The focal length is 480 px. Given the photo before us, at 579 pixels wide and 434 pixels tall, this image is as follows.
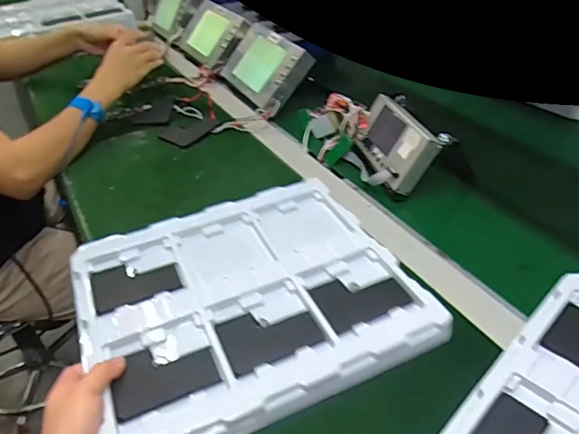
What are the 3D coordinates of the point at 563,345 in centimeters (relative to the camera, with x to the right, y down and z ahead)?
(24.9, 11.7, 43.8)

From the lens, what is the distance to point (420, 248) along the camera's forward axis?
1.813ft

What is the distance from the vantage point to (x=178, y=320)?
18.52 inches

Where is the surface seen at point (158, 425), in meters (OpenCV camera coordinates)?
(-0.106, 0.169, 0.391)

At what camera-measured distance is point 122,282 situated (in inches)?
20.64

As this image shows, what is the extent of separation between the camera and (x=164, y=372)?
0.428 meters

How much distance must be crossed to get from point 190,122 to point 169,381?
51.6 centimetres

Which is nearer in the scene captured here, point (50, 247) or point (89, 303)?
point (89, 303)

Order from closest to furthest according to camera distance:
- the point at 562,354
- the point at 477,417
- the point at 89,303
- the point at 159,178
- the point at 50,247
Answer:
the point at 477,417, the point at 562,354, the point at 89,303, the point at 159,178, the point at 50,247

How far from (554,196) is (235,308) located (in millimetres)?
472

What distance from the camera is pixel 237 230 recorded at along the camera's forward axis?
57.8cm

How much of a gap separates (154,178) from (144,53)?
0.282 m

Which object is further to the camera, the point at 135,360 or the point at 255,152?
the point at 255,152

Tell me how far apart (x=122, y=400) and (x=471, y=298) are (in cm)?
34.7

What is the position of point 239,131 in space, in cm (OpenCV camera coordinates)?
(-8.3, -14.3, 80.5)

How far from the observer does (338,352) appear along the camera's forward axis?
43.3cm

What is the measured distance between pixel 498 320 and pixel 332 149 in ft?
1.160

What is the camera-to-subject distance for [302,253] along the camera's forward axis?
0.539 metres

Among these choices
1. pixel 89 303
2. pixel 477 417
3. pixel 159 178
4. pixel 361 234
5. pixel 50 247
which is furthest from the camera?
pixel 50 247

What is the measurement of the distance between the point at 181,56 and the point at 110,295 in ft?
2.378

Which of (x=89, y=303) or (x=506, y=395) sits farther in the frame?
(x=89, y=303)

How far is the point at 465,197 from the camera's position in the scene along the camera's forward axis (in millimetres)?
660

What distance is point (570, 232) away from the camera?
0.586 metres
